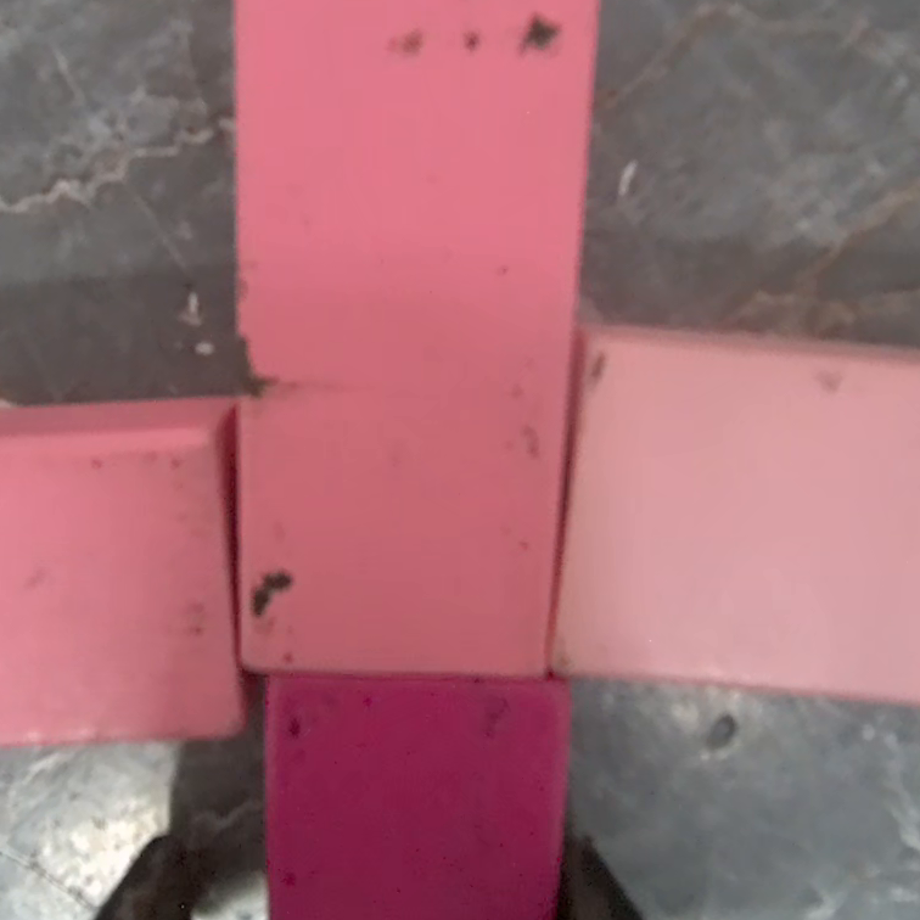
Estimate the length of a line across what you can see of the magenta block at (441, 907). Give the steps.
Actual size ≈ 2.8 cm
Edge pixels: (268, 907), (555, 907)
Apparent size = 555 − 268 = 287 px
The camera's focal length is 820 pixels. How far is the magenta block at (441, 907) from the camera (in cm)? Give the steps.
Distance = focal length × actual size ÷ apparent size = 820 × 2.8 ÷ 287 = 8.0 cm
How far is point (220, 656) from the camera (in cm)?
7.5
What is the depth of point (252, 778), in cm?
9.4
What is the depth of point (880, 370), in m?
0.069
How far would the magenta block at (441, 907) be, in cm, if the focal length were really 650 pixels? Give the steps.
Distance = focal length × actual size ÷ apparent size = 650 × 2.8 ÷ 287 = 6.3 cm
